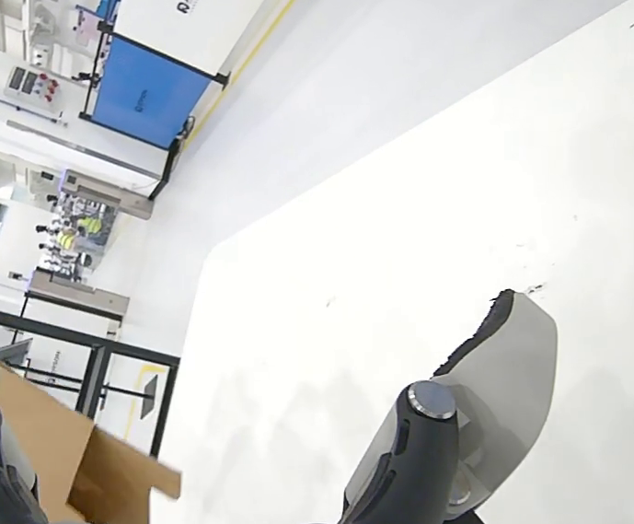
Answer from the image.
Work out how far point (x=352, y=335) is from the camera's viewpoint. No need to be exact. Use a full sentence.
Measured from the camera, point (x=352, y=335) is 36 cm away.
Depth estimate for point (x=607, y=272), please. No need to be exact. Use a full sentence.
Point (x=607, y=272) appears at a camera distance of 22 cm.
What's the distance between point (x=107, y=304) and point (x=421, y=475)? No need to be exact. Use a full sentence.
Point (x=107, y=304) and point (x=421, y=475) sit about 458 cm from each other.
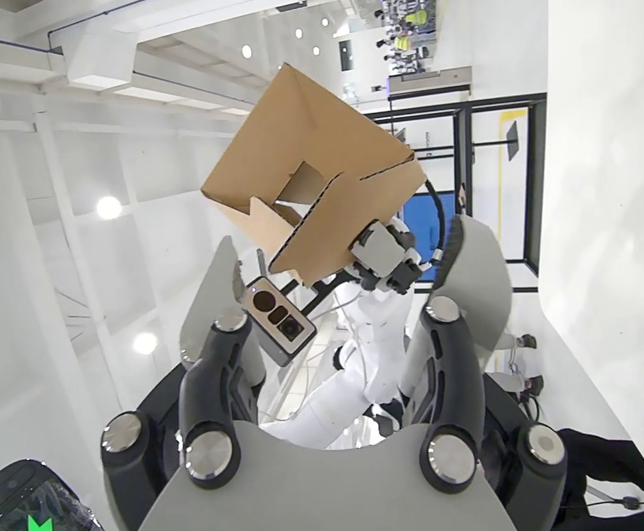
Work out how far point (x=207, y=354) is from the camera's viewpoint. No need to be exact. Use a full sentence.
Measured from the camera, point (x=207, y=354) is 9 cm away.
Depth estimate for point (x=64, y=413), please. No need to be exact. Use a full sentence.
Point (x=64, y=413) appears at a camera distance of 307 cm.
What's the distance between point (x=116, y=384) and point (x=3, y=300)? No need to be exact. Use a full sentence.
Point (x=116, y=384) and point (x=3, y=300) sit about 132 cm from each other.
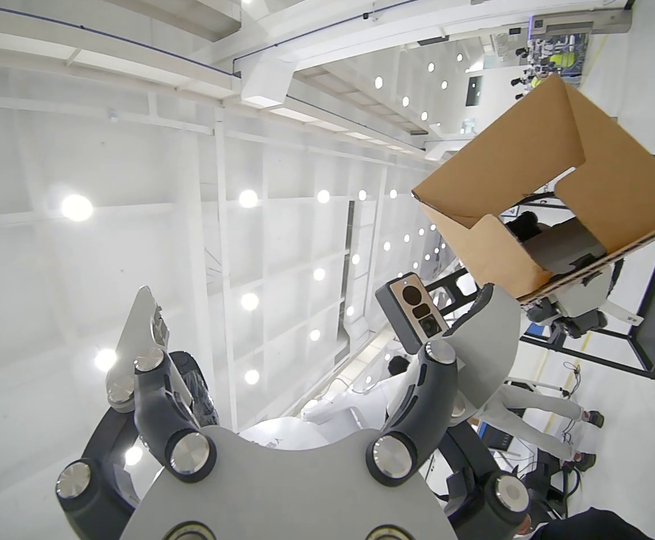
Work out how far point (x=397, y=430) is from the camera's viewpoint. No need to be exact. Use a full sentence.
Measured from the camera, point (x=397, y=430) is 7 cm away.
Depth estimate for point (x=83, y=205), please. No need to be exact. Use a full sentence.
Point (x=83, y=205) appears at a camera distance of 245 cm.
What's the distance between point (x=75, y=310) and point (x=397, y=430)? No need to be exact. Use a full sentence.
Point (x=75, y=310) and point (x=397, y=430) sit about 370 cm from each other.
